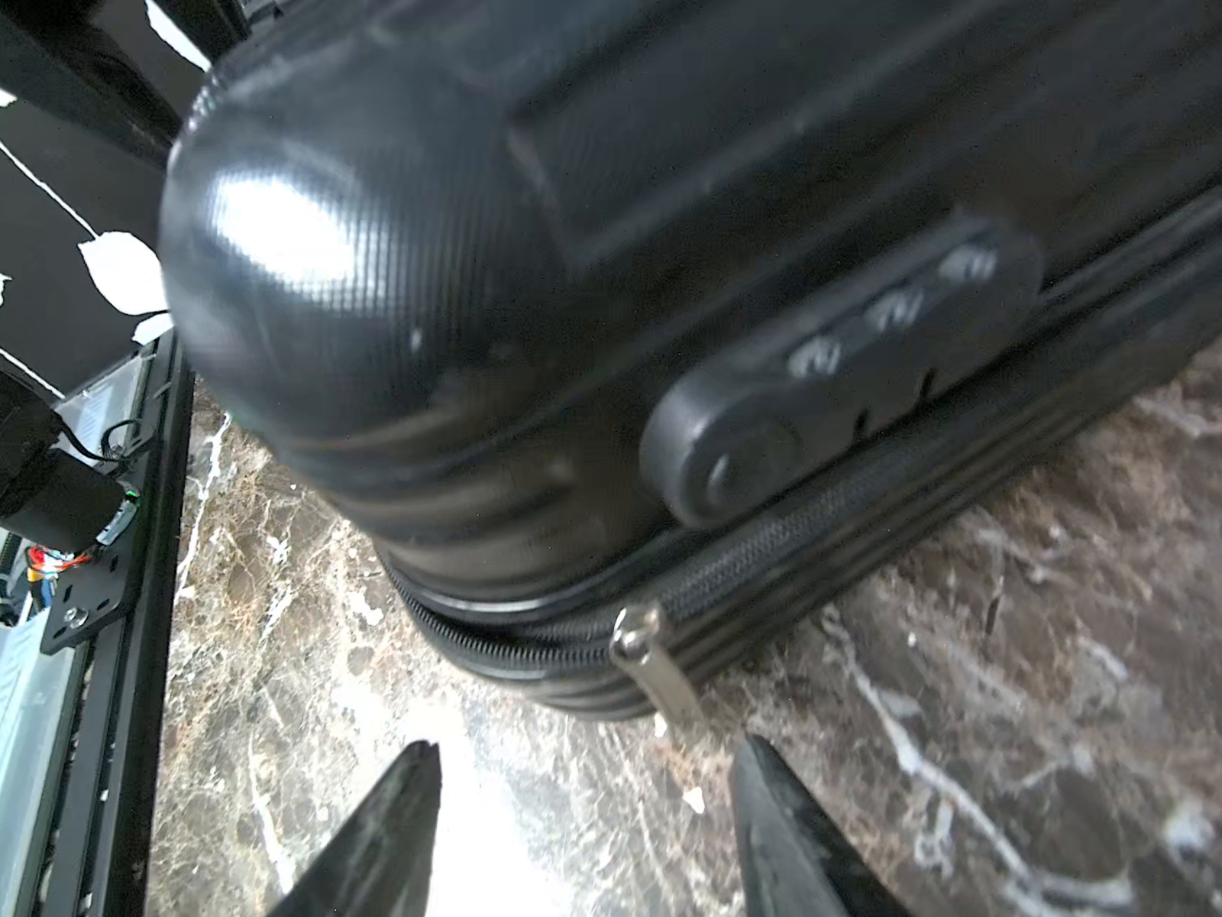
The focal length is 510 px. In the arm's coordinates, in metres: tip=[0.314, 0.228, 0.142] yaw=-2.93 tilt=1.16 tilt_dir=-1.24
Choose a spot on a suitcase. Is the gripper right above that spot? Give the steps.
Suitcase: pixel (652, 294)
Spot straight below the gripper: (673, 839)
Offset right in the picture ≈ 0.027 m (measured in the arm's xy plane; from this camera angle, the point appears left of the landing spot)
Offset up in the picture ≈ 0.049 m
Picture right, in the arm's axes = (cos(yaw), sin(yaw)) = (cos(-2.93), sin(-2.93)) = (-0.978, -0.210)
Picture up, in the arm's axes = (-sin(yaw), cos(yaw)) = (0.210, -0.978)
Move = offset right × picture right + offset up × picture up = 0.027 × (-0.978, -0.210) + 0.049 × (0.210, -0.978) = (-0.016, -0.054) m
New position = tip + move = (0.314, 0.228) + (-0.016, -0.054) = (0.298, 0.174) m
Distance to move = √((-0.016)² + (-0.054)²) = 0.056 m
Lined up (within 0.02 m)? 0.056 ≥ 0.02, so no
